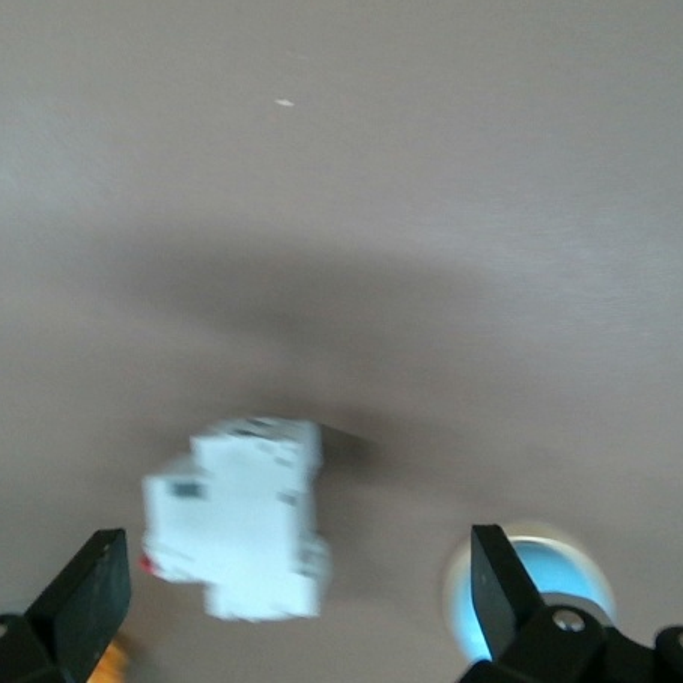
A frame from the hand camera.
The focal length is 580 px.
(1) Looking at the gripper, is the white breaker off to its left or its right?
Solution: left
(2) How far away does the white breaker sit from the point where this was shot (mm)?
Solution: approximately 238 millimeters
